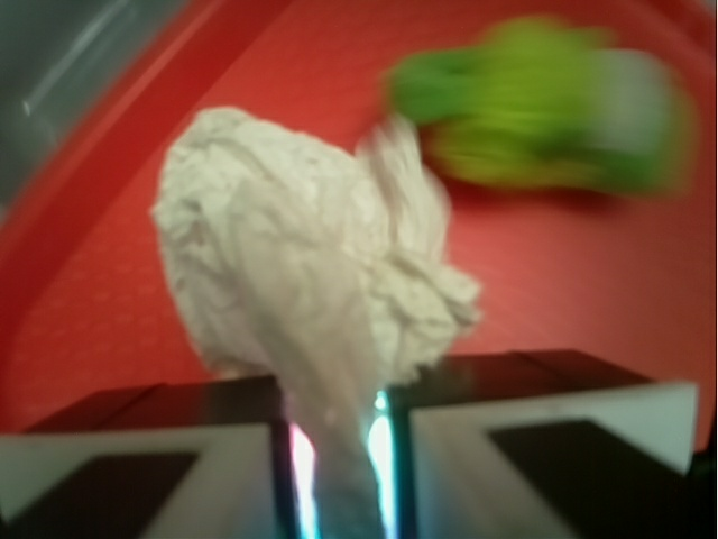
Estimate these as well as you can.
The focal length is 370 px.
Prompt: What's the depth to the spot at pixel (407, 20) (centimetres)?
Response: About 12.7 cm.

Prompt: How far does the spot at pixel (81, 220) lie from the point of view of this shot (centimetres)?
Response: About 11.5 cm.

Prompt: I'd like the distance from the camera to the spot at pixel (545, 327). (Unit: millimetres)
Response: About 105 mm.

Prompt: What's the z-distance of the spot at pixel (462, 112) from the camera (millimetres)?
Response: About 93 mm.

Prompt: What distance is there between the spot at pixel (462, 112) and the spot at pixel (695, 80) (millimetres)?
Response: About 106 mm.

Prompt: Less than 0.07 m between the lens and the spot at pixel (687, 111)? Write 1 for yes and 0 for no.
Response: 0

